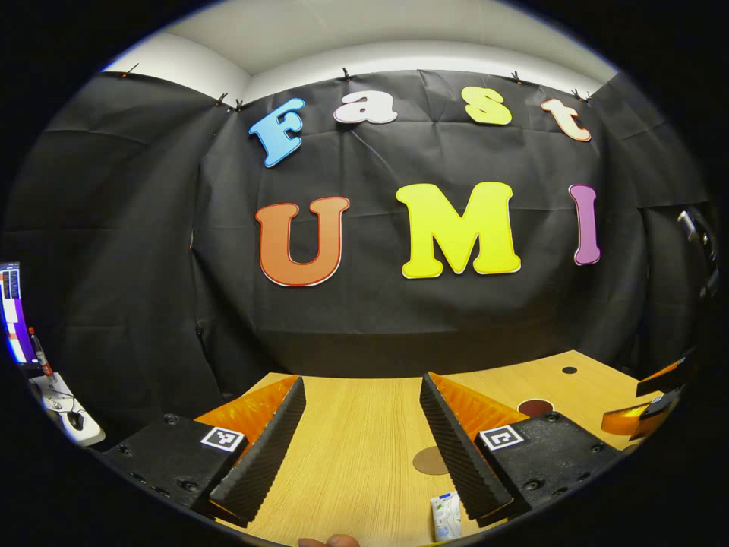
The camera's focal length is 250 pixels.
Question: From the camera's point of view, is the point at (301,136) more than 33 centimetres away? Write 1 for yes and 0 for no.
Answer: 1

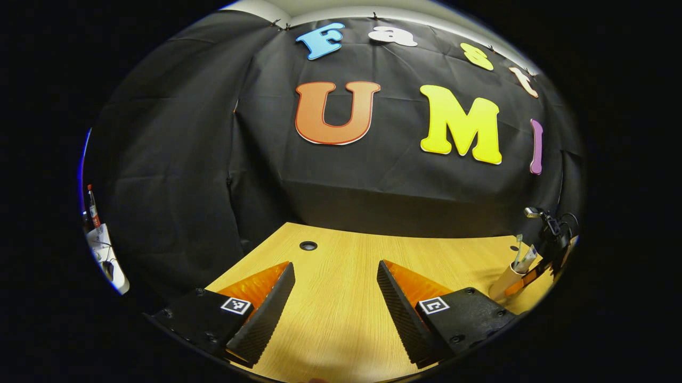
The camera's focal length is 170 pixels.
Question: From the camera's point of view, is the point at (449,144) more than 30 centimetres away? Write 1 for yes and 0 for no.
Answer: 1

